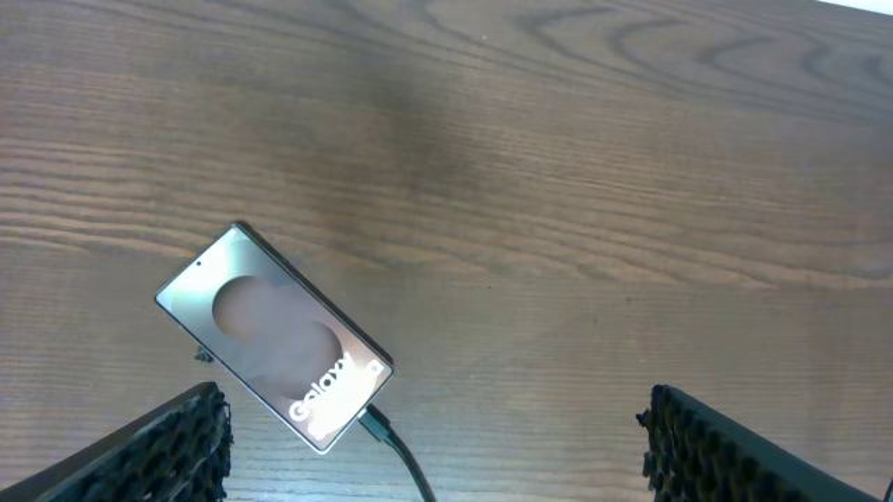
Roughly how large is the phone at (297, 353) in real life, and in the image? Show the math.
True span ~ 16.4 cm
Endpoints: (195, 258), (361, 412)
Apparent span = sqrt((361 - 195)**2 + (412 - 258)**2) = 226 px
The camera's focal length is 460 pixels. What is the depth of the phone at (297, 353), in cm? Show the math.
Distance = focal length * true span / apparent span = 460 * 16.4 / 226 = 33.4 cm
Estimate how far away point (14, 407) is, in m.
0.294
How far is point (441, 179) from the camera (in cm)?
39.2
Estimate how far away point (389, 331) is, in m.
0.355
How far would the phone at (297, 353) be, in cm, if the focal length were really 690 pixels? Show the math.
Distance = focal length * true span / apparent span = 690 * 16.4 / 226 = 50.1 cm
